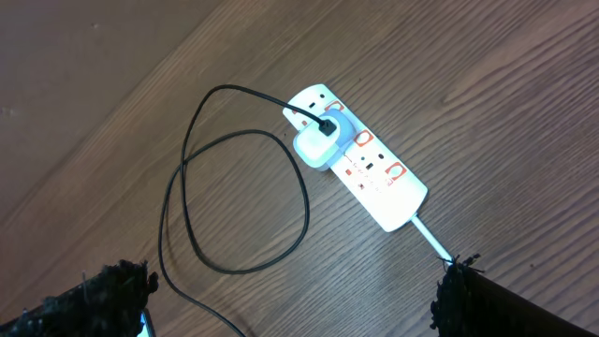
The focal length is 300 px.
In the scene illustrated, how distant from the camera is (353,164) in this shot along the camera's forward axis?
355 mm

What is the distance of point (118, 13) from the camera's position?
1.454 ft

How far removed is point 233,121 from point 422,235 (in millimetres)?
302

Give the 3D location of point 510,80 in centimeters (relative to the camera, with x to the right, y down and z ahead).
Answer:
(24.1, -9.8, 33.9)

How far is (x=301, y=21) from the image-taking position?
0.45 meters

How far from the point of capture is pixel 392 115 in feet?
1.24

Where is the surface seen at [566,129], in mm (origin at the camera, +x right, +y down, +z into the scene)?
(280, -39, 312)

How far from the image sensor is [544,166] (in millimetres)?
312

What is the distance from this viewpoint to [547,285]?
291 mm

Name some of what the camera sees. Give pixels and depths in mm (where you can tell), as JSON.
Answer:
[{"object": "strip", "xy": [375, 173], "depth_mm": 344}, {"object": "cable", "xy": [307, 211]}]

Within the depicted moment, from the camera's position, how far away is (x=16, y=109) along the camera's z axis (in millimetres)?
467

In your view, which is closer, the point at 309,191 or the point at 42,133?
the point at 309,191

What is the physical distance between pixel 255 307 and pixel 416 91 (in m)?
0.34

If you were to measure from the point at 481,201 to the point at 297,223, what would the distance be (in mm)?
212

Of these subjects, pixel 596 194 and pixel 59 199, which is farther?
pixel 59 199

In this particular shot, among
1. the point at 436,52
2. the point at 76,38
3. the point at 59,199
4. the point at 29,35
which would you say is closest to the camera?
the point at 436,52

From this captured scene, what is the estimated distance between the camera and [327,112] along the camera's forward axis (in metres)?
0.35

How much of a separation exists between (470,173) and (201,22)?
47.8 cm
